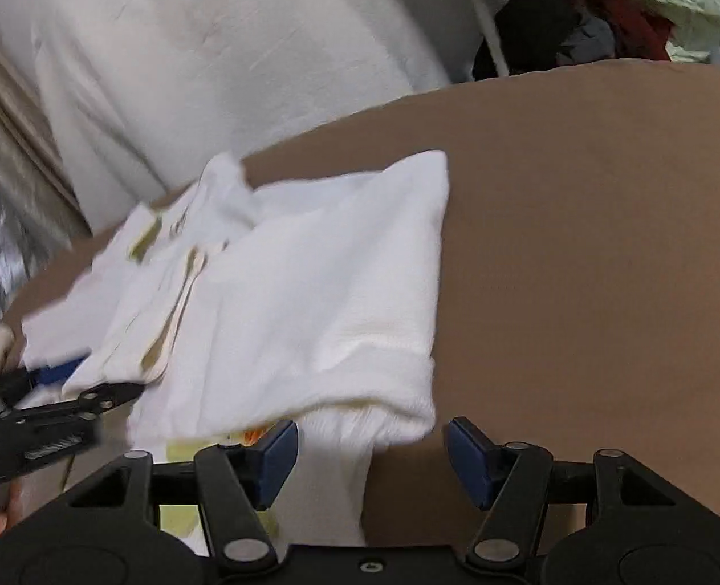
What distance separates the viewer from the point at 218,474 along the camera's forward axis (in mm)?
80

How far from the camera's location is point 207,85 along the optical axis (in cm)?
64.2

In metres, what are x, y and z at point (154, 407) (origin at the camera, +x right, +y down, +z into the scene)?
(-0.125, 0.068, 0.231)

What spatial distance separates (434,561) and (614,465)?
0.05 meters

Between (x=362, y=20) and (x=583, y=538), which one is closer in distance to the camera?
(x=583, y=538)

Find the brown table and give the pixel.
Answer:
[632, 279]

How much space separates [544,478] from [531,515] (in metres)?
0.02

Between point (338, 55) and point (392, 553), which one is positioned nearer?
point (392, 553)

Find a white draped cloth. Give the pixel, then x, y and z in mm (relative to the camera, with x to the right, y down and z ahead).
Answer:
[233,50], at (-212, -412, 614)

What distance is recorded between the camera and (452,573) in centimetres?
5.0

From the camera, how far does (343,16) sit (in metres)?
0.57

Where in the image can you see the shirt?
(308, 307)

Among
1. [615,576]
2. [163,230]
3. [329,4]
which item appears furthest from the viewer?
[329,4]

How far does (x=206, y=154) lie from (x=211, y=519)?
0.74 metres

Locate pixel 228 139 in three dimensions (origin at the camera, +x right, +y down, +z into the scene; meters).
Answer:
(-0.227, -0.270, 0.686)

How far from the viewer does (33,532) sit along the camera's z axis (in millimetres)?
47

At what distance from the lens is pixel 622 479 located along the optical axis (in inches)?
2.93

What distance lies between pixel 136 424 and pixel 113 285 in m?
0.19

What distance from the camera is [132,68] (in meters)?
0.64

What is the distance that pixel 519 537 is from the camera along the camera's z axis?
0.06 meters
